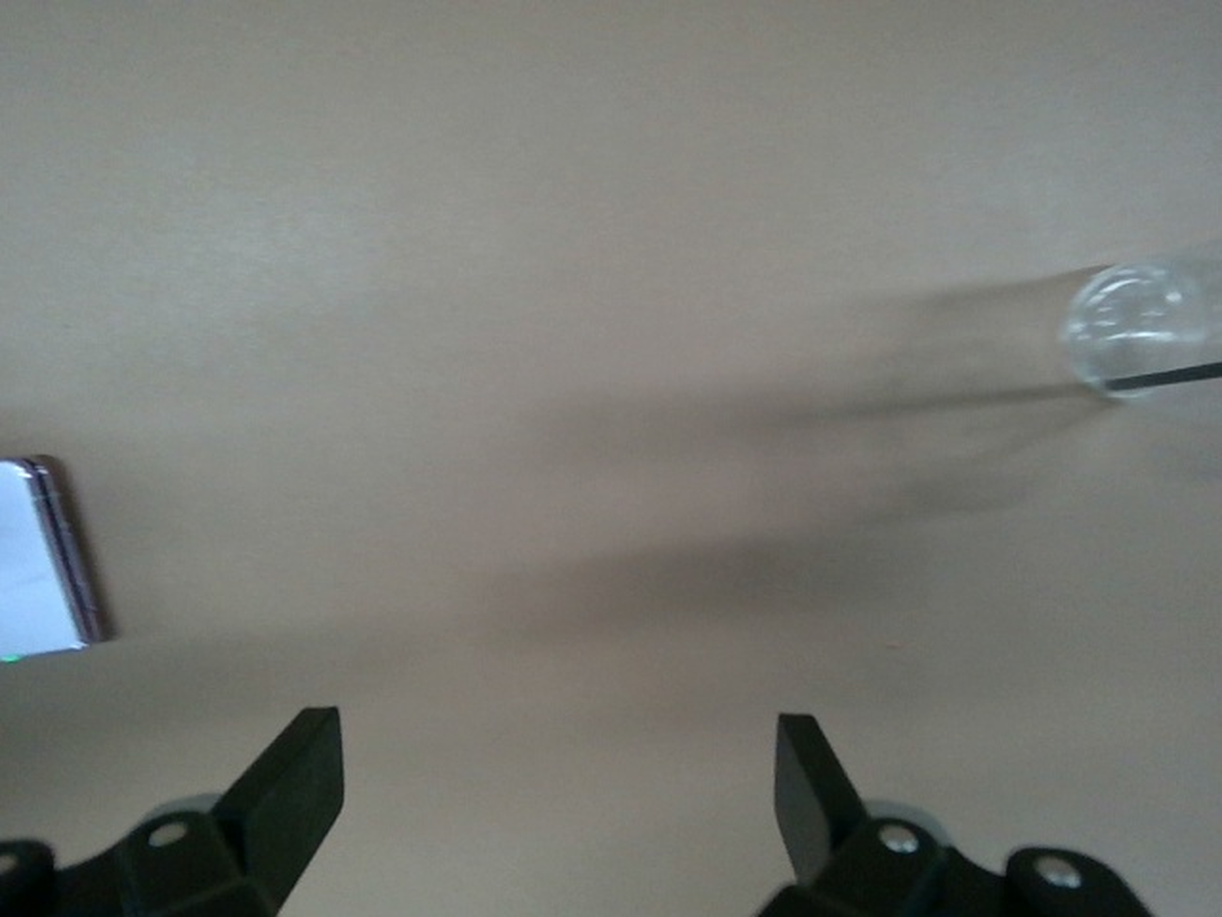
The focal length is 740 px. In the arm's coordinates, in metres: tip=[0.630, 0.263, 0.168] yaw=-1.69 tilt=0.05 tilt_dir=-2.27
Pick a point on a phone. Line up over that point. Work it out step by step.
Phone: at (48, 606)
Where the gripper would land: (572, 538)
Gap right in the image ≈ -0.222 m
Gap up in the image ≈ -0.019 m
Image right, in the arm's axes = (cos(yaw), sin(yaw)) = (cos(-1.69), sin(-1.69)) = (-0.119, -0.993)
Image up, in the arm's axes = (-sin(yaw), cos(yaw)) = (0.993, -0.119)
Move = gap right × image right + gap up × image up = -0.222 × (-0.119, -0.993) + (-0.019) × (0.993, -0.119) = (0.008, 0.223) m
Goal = tip + move = (0.630, 0.263) + (0.008, 0.223) = (0.638, 0.486) m
Length of the move = √(0.008² + 0.223²) = 0.223 m
Lined up to begin with (within 0.02 m)? 0.223 ≥ 0.02, so no
